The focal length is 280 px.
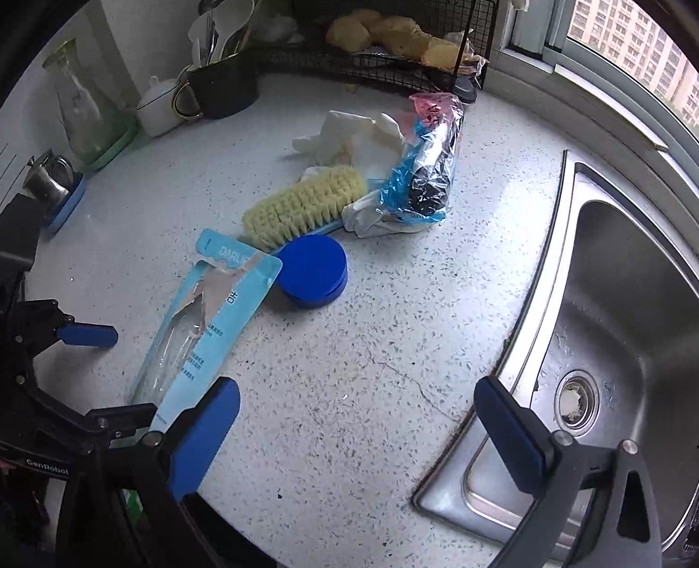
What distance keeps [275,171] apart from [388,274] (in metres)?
0.154

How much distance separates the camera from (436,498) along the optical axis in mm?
118

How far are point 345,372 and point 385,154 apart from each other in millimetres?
174

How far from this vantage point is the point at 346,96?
0.307 metres

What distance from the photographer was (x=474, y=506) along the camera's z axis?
4.44 inches

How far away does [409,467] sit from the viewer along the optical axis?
0.135 m

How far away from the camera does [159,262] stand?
0.703 feet

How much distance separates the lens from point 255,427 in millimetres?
152

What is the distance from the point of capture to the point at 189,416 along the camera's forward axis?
0.072m

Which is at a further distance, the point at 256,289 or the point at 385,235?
the point at 385,235

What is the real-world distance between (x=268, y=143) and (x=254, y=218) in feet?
0.463

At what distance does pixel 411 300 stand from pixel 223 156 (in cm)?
26.2

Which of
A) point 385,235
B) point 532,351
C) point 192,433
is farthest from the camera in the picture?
point 385,235

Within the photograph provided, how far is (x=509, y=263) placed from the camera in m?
0.189

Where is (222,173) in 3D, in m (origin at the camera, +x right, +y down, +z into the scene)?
(-0.137, -0.120, 0.257)

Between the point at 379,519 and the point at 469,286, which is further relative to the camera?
the point at 469,286

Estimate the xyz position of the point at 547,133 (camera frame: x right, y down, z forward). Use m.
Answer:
(0.276, -0.219, 0.273)

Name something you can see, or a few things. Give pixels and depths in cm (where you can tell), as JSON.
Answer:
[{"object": "glass carafe", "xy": [86, 114]}, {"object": "crumpled plastic bag", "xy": [425, 169], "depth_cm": 16.9}, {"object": "small kettle", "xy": [50, 178]}, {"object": "blue round lid", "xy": [313, 272], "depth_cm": 16.8}, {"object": "yellow scrub brush", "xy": [306, 206], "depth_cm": 18.3}, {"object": "steel sink", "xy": [631, 306]}]
